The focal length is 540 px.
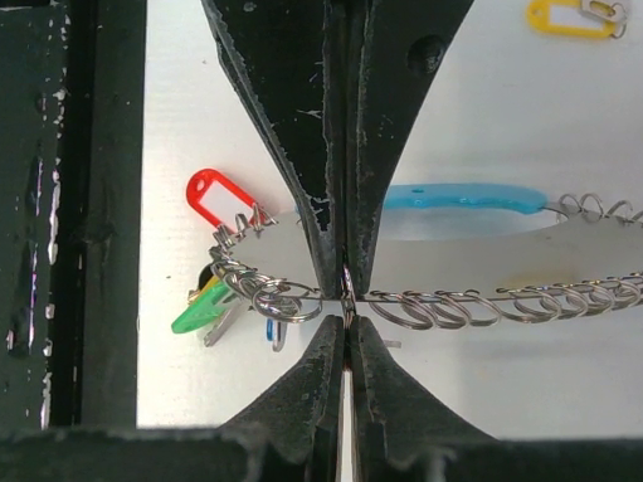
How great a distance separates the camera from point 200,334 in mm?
261

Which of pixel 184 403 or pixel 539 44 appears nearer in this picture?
pixel 184 403

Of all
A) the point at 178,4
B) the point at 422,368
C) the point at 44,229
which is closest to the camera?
the point at 422,368

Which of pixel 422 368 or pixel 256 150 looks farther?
pixel 256 150

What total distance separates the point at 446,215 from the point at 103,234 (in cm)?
17.7

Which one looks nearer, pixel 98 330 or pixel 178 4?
pixel 98 330

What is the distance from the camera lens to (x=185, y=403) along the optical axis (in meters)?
0.254

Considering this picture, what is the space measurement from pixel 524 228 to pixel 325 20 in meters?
0.199

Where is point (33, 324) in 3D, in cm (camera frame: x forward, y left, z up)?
(26.4, 13.7, -4.0)

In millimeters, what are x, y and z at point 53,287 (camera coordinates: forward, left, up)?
(268, 130, -23)

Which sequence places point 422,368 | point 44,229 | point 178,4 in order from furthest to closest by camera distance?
point 178,4, point 44,229, point 422,368

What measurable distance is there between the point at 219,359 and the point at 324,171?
0.161m

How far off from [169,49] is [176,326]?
14.7cm

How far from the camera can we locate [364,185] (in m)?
0.125

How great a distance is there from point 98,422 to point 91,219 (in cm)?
10.4

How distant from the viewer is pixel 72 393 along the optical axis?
26.7cm

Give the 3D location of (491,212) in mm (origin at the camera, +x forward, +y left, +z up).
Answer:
(267, -85, 14)

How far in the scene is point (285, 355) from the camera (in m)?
0.257

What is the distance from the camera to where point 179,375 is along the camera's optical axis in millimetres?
257

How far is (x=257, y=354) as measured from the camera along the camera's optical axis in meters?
0.257

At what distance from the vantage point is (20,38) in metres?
0.298

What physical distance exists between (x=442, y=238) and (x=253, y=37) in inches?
7.36

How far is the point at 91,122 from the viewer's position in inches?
11.87
